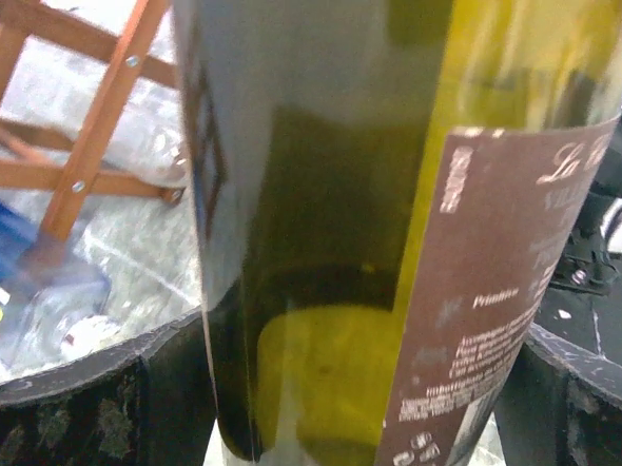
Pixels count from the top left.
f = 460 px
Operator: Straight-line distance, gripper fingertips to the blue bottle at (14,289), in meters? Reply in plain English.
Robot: roughly 0.243 m
